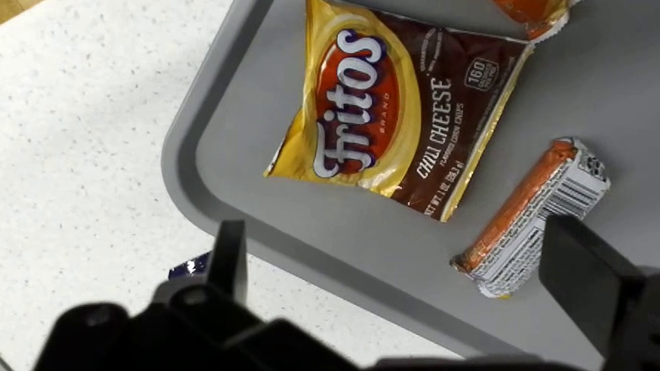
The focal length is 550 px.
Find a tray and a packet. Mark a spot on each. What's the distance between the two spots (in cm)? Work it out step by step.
Tray: at (643, 82), depth ≈ 33.7 cm
Packet: at (408, 87), depth ≈ 31.6 cm
Offset across the image ≈ 14.8 cm
Depth offset = 33.7 - 31.6 = 2.1 cm
Total distance = √(offset across the image² + depth offset²) = √(14.8² + 2.1²) = 14.9 cm
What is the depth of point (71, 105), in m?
0.366
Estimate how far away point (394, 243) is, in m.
0.399
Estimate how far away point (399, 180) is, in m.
0.362
